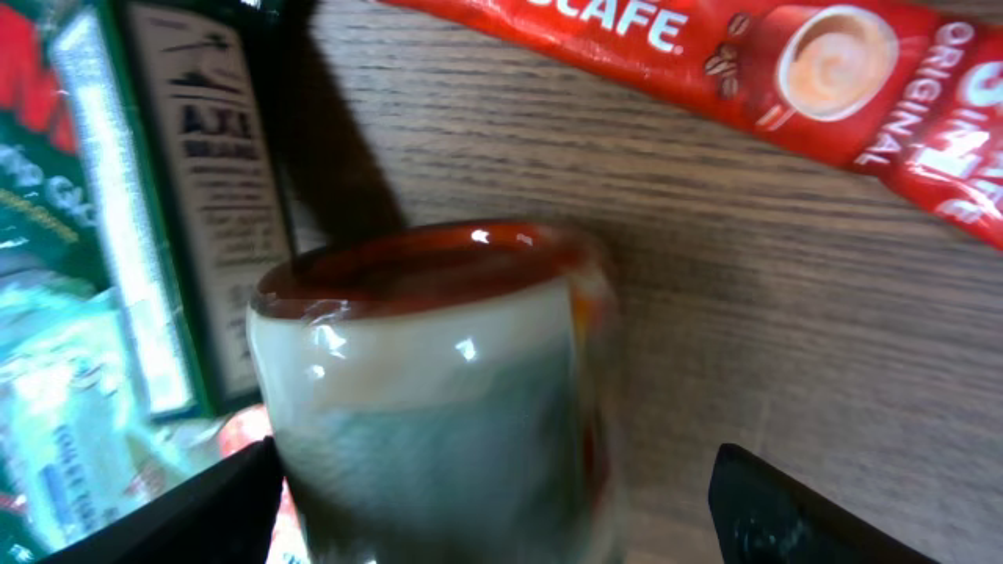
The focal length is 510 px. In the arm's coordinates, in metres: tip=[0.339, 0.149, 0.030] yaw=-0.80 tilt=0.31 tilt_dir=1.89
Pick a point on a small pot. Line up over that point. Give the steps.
Small pot: at (431, 392)
Going straight down, the gripper lands at: (495, 466)
Offset right in the picture ≈ -0.003 m
Offset up in the picture ≈ 0.025 m
Picture right, in the arm's axes = (cos(yaw), sin(yaw)) = (cos(-0.80), sin(-0.80)) = (0.697, -0.717)
Picture up, in the arm's axes = (-sin(yaw), cos(yaw)) = (0.717, 0.697)
Move = offset right × picture right + offset up × picture up = -0.003 × (0.697, -0.717) + 0.025 × (0.717, 0.697) = (0.016, 0.020) m
New position = tip + move = (0.339, 0.149) + (0.016, 0.020) = (0.355, 0.169) m
Distance to move = √(0.016² + 0.020²) = 0.026 m
Already lined up (within 0.02 m)? 0.026 ≥ 0.02, so no
